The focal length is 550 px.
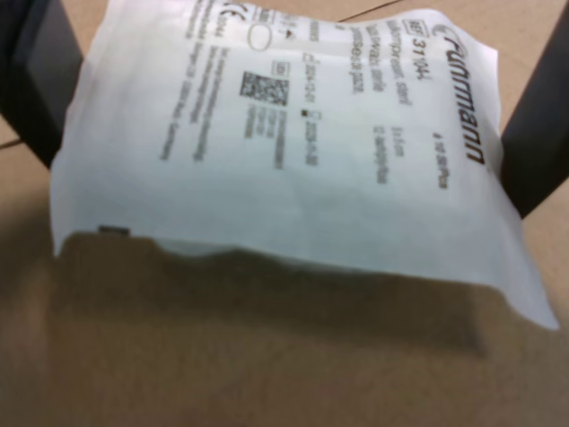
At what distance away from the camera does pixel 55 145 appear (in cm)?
9.8

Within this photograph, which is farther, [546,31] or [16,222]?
[546,31]

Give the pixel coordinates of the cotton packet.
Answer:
(285, 150)

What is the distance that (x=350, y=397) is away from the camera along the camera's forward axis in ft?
0.298

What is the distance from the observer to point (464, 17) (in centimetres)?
17.3

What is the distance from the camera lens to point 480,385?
0.094 metres

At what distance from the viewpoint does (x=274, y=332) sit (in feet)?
0.319

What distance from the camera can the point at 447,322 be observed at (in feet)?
0.332

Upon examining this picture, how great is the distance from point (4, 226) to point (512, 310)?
0.098m

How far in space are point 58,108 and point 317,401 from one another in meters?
0.065

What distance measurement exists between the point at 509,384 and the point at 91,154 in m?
0.080

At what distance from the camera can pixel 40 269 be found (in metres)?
0.102

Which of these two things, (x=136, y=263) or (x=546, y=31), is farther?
(x=546, y=31)

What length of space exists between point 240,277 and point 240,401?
0.023 m

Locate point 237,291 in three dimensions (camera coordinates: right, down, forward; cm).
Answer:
(-0.9, 1.4, 10.2)

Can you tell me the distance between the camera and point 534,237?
116 mm

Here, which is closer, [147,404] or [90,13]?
[147,404]

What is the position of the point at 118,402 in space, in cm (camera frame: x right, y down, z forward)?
(-2.6, 2.9, 8.7)
